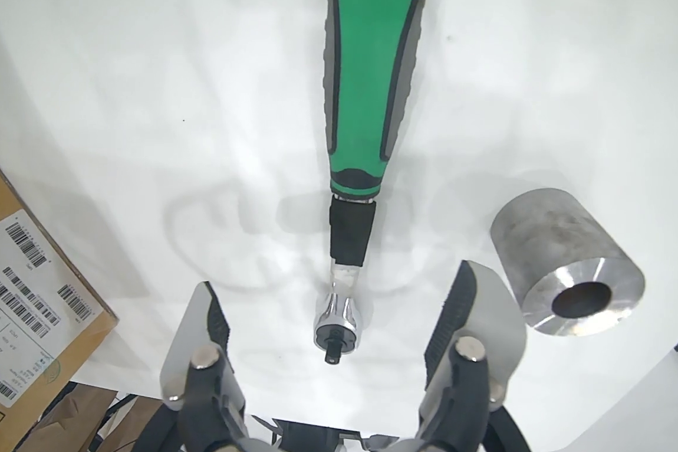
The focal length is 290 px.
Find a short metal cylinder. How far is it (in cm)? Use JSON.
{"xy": [564, 262], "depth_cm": 9.0}
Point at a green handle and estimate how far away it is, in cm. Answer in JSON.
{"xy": [371, 68], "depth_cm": 8.6}
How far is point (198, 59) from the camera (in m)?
0.113
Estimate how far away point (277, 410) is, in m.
0.316
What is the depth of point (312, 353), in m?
0.236
